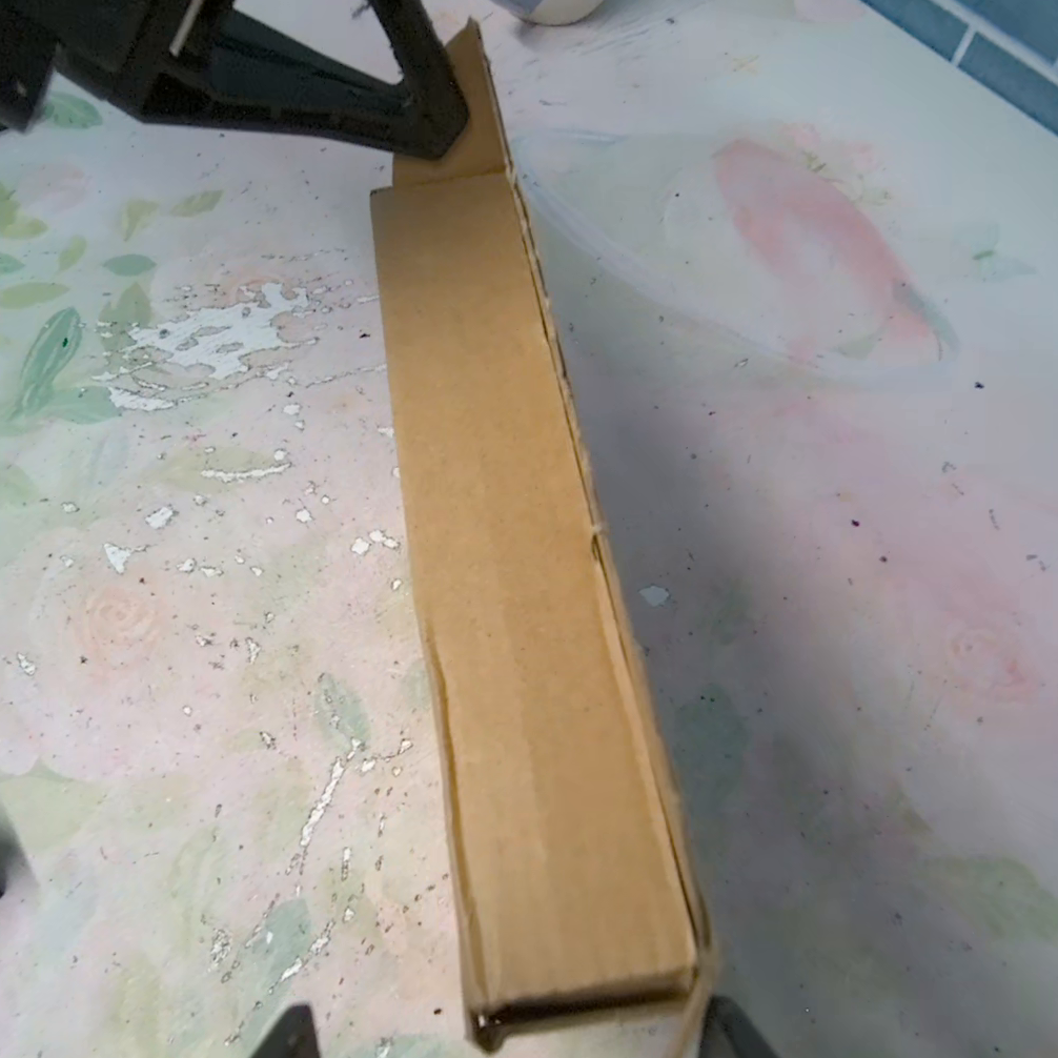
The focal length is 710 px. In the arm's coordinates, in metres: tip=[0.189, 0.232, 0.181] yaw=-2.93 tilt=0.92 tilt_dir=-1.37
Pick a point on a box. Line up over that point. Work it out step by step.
Box: pixel (575, 894)
Going straight down, the gripper lands at: (488, 1031)
Gap right in the picture ~ 0.014 m
Gap up in the picture ~ 0.018 m
Picture right, in the arm's axes = (cos(yaw), sin(yaw)) = (cos(-2.93), sin(-2.93)) = (-0.978, -0.210)
Picture up, in the arm's axes = (-sin(yaw), cos(yaw)) = (0.210, -0.978)
Move = gap right * picture right + gap up * picture up = 0.014 * (-0.978, -0.210) + 0.018 * (0.210, -0.978) = (-0.010, -0.021) m
Target = tip + move = (0.189, 0.232) + (-0.010, -0.021) = (0.179, 0.211) m
Distance to move = sqrt((-0.010)**2 + (-0.021)**2) = 0.023 m
Lined up already (within 0.02 m)? 0.023 >= 0.02, so no
